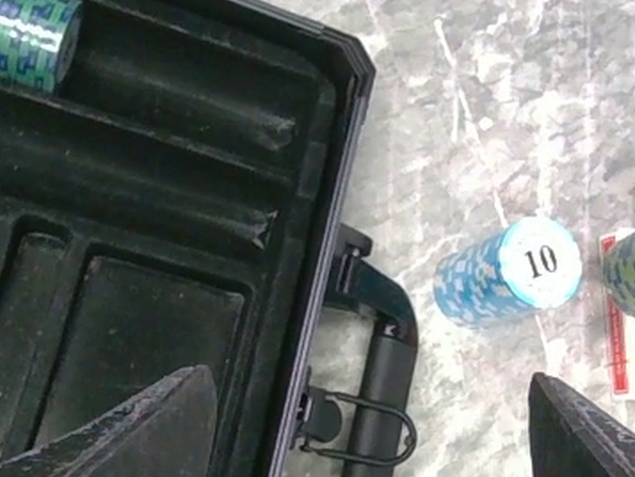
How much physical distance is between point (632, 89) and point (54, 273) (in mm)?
332

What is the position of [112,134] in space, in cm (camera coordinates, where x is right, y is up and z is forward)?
(-8.3, 4.2, 32.9)

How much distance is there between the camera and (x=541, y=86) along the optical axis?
0.426 metres

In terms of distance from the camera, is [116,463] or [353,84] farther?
[353,84]

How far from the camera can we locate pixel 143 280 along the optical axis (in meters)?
0.332

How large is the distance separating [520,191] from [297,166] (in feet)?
0.446

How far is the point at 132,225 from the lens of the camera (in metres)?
0.329

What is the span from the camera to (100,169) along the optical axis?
335mm

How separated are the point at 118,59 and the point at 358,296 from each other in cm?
14.4

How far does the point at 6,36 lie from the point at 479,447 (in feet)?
0.883

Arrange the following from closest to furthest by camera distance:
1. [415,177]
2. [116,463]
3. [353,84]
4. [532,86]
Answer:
[116,463] → [353,84] → [415,177] → [532,86]

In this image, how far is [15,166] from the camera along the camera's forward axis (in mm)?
330

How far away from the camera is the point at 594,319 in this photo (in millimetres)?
398

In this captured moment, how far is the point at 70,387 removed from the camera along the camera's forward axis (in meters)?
0.314

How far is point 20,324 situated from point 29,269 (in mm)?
22

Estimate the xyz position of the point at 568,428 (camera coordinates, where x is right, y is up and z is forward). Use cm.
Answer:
(3.8, -2.9, 11.1)

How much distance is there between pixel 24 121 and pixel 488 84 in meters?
0.232

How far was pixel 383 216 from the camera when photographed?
0.380m

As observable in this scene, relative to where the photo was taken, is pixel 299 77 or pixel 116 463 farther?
pixel 299 77

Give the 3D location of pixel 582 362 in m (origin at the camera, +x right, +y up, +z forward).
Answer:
(0.140, -0.065, 0.389)

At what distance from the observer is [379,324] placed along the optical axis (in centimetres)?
34.4

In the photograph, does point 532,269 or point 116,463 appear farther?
point 532,269

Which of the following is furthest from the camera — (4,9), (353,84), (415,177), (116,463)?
(415,177)
